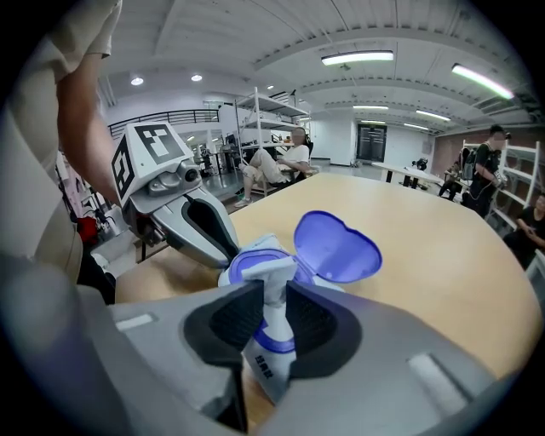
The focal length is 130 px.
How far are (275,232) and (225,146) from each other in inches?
220.05

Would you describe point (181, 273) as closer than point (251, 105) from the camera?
Yes

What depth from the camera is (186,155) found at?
146mm

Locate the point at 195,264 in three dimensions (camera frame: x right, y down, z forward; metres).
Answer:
(-0.139, 0.082, 0.203)

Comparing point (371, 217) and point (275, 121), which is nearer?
point (371, 217)

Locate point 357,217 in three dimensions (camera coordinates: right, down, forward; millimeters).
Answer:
(216, -2, 298)

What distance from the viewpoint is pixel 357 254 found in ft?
0.414

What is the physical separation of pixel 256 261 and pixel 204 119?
938.4 centimetres

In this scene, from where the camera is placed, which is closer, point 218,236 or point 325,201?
point 218,236

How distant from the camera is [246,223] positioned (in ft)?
1.033

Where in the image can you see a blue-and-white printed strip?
[273,343]

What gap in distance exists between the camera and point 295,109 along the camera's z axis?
2.444 m

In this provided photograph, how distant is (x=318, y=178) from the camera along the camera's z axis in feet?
2.197

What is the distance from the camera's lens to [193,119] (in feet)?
18.498

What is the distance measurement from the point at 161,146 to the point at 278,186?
6.221 feet

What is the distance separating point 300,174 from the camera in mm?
1883

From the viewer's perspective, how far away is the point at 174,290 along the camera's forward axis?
0.503 ft

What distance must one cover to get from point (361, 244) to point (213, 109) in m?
9.924
